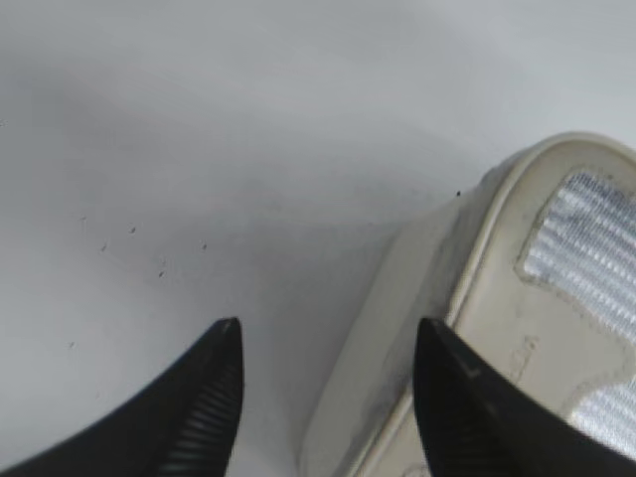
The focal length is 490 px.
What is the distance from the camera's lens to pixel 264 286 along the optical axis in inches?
11.71

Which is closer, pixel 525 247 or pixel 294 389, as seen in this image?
pixel 525 247

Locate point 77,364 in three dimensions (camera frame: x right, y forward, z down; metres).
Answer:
(-0.137, 0.280, 0.081)

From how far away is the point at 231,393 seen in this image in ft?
0.346

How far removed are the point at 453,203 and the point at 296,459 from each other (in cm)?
18.2

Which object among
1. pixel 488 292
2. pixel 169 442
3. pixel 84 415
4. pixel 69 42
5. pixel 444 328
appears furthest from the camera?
pixel 69 42

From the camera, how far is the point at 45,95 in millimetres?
307

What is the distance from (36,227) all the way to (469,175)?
27.0cm

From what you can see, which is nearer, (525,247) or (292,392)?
(525,247)

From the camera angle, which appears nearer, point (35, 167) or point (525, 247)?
point (525, 247)

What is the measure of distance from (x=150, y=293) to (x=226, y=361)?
0.208 m

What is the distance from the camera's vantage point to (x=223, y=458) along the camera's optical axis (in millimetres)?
102

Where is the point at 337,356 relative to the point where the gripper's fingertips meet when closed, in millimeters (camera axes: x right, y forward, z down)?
(9, 174, 45)

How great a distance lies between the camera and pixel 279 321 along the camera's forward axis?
0.294 m

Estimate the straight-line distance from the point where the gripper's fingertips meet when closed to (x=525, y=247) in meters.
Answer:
0.083

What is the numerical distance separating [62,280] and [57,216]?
39 mm

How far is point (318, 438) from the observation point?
277mm

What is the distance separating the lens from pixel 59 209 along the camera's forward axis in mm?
295

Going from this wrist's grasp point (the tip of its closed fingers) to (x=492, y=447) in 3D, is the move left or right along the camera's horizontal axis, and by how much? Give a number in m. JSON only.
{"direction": "right", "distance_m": 0.023}

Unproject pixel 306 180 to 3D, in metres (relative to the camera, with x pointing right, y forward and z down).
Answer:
(-0.007, 0.312, -0.027)

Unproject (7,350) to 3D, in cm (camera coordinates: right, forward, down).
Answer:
(-17.5, 27.9, 7.2)

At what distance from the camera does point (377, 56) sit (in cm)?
33.1

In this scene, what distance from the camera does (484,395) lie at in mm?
83

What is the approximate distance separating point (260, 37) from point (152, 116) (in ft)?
0.291

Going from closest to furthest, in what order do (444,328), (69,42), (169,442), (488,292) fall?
(169,442)
(444,328)
(488,292)
(69,42)

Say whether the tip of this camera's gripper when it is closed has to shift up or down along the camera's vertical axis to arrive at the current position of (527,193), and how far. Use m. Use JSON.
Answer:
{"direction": "up", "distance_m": 0.045}

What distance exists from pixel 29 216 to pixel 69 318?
66mm
